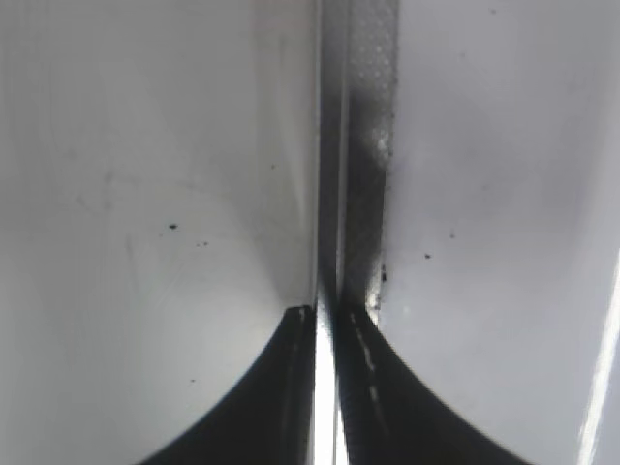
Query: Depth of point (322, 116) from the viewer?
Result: 10.4 centimeters.
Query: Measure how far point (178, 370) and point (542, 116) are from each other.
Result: 10.9 centimeters.
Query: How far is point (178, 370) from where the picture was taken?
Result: 12.8 centimeters.
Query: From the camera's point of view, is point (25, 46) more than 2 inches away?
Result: Yes.
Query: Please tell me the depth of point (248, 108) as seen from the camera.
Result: 10.5 centimeters.
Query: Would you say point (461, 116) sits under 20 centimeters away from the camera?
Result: Yes.
